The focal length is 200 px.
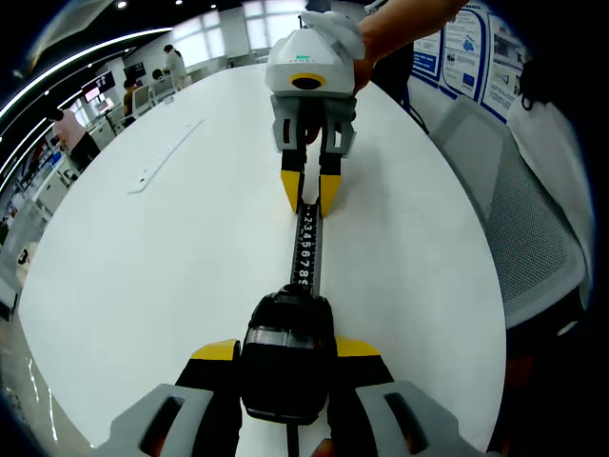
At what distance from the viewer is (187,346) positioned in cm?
15.5

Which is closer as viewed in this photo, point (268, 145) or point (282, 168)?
point (282, 168)

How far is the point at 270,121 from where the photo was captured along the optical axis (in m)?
0.390

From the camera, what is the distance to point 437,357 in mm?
135

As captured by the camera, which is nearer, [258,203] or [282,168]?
[282,168]

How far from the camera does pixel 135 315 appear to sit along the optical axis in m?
0.169

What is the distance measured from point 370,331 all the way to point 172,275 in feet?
0.698

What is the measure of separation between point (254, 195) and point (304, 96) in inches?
5.47

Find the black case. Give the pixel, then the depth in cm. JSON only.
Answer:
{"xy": [287, 333], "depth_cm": 9.2}

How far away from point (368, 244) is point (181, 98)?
3.633 ft

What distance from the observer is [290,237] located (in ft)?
0.712

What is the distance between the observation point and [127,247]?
0.223m

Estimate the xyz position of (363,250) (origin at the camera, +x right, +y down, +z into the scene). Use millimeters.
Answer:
(73, 10, 204)

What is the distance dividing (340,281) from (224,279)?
11.5 cm

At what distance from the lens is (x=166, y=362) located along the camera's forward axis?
144 mm

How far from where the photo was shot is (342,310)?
172 mm

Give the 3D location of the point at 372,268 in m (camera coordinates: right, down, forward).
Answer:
(0.080, 0.028, 0.192)

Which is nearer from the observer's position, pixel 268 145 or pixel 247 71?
pixel 268 145
